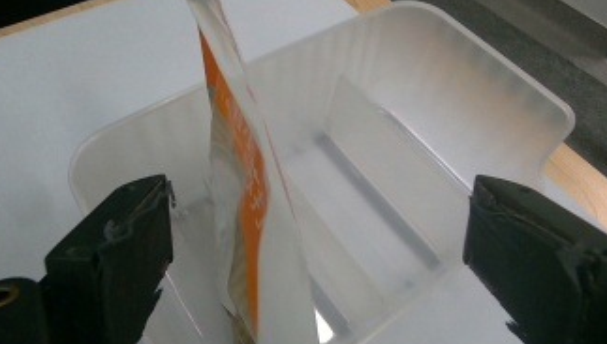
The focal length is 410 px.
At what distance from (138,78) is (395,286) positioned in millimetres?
256

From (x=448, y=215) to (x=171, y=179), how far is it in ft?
0.548

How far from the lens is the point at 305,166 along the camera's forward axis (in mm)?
298

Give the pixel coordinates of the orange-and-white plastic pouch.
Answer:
(250,215)

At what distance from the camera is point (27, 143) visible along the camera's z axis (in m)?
0.287

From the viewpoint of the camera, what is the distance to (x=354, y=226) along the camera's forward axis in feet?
0.910

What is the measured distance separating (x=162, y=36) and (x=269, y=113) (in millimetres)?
168

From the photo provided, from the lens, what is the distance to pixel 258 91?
0.238 metres

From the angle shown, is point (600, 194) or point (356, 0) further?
point (356, 0)

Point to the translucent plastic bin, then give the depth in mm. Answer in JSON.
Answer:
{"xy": [489, 93], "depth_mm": 254}

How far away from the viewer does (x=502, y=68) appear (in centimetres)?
24.1

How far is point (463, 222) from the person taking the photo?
23.6 cm

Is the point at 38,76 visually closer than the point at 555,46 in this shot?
Yes

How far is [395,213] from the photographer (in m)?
0.284

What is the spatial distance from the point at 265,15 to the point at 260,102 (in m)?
0.177

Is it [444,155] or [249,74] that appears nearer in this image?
[249,74]

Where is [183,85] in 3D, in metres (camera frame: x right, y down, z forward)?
(-0.099, -0.071, 0.332)

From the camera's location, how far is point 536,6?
1.469 meters

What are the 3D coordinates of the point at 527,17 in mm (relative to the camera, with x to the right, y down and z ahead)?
(783, -541, 1471)
